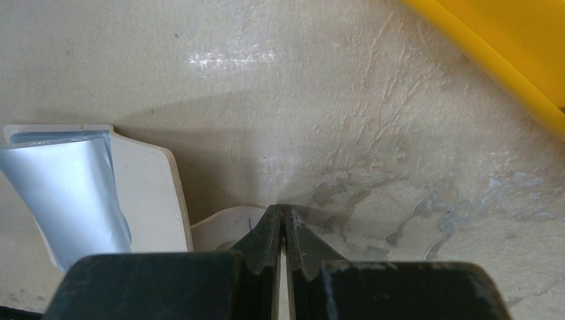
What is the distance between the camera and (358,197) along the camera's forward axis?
0.140 meters

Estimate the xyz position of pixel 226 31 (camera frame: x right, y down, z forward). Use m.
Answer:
(-0.028, -0.060, 0.129)

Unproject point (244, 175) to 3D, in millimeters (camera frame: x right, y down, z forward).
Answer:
(-23, 6, 152)

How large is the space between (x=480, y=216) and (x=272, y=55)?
0.384 feet

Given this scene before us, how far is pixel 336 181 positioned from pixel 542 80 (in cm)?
8.7

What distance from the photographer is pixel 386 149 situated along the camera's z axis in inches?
5.07

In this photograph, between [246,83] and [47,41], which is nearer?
[246,83]

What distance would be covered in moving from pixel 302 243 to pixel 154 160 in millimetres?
78

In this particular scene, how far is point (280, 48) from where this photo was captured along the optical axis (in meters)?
0.126

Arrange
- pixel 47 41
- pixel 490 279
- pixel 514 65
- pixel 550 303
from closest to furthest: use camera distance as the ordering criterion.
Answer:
pixel 490 279
pixel 514 65
pixel 550 303
pixel 47 41

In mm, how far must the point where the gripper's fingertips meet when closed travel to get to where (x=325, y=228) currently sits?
23

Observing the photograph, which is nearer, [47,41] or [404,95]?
[404,95]

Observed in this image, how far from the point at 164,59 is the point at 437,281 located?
0.148m

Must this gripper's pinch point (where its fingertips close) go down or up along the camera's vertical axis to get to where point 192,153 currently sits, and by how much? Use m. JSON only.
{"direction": "up", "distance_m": 0.032}

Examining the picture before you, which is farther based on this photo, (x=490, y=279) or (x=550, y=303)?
(x=550, y=303)

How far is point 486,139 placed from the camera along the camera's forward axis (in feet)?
0.384

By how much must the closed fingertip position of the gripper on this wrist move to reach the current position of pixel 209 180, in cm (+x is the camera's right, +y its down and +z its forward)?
(-4.1, -1.7, 1.0)

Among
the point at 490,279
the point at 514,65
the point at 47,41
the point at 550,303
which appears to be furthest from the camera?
the point at 47,41

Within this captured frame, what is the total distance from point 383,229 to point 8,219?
0.271 m

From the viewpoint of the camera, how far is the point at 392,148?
0.419ft

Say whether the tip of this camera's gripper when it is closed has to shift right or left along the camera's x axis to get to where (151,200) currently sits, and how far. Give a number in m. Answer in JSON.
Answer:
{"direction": "left", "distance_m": 0.064}

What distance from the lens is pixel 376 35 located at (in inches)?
4.52

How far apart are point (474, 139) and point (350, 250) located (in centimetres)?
7.8

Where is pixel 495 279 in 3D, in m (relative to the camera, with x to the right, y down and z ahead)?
(0.099, 0.055, 0.136)

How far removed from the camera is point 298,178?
0.144m

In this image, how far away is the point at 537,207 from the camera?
0.121 meters

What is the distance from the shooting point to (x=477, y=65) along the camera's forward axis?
0.358 feet
